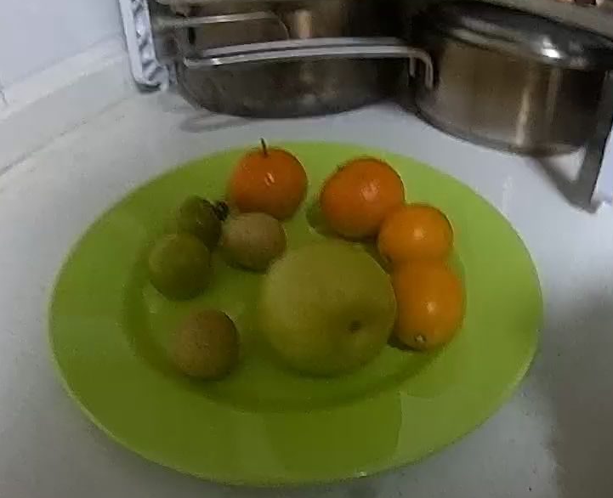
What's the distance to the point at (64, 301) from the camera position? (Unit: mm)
219
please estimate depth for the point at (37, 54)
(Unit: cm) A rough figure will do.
39
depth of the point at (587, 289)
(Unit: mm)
246
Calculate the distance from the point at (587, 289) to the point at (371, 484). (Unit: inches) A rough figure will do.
6
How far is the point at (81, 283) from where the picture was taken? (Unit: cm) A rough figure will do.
23
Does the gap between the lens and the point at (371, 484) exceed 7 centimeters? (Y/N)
Y
